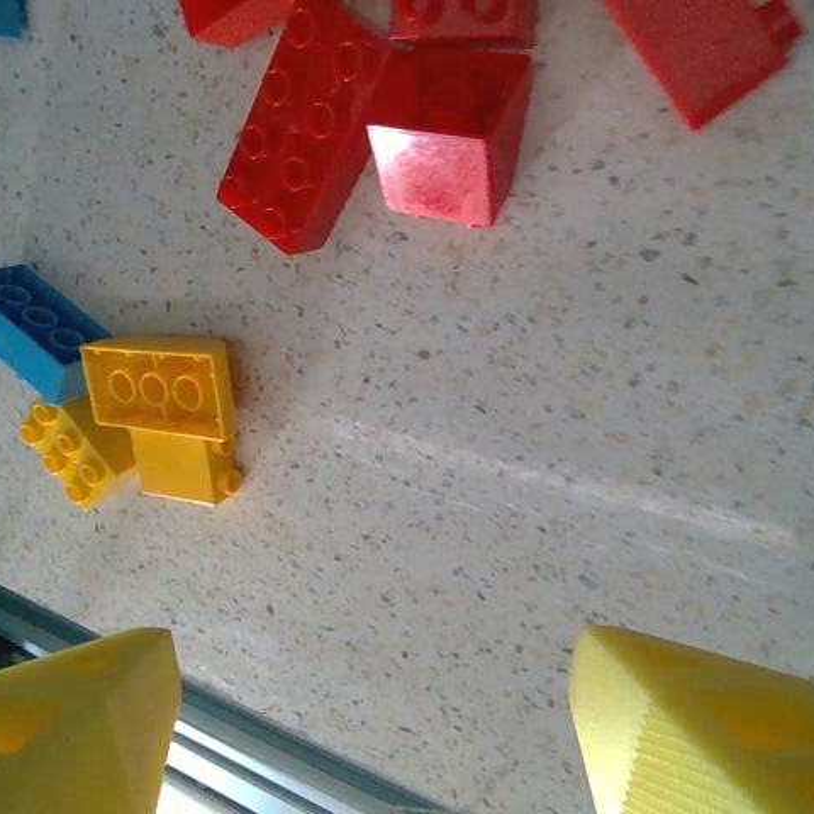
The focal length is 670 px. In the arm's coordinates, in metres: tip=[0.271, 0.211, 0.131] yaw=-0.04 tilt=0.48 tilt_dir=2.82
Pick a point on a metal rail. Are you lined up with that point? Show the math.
Metal rail: pixel (4, 621)
Where the gripper would land: (556, 408)
Offset right in the image ≈ -0.315 m
Offset up in the image ≈ -0.184 m
Image right, in the arm's axes = (cos(yaw), sin(yaw)) = (cos(-0.04), sin(-0.04)) = (0.999, -0.040)
Image up, in the arm's axes = (-sin(yaw), cos(yaw)) = (0.040, 0.999)
Move = offset right × image right + offset up × image up = -0.315 × (0.999, -0.040) + (-0.184) × (0.040, 0.999) = (-0.322, -0.171) m
New position = tip + move = (0.271, 0.211) + (-0.322, -0.171) = (-0.051, 0.040) m
Distance to move = √((-0.322)² + (-0.171)²) = 0.365 m
Lined up (within 0.02 m)? 0.365 ≥ 0.02, so no
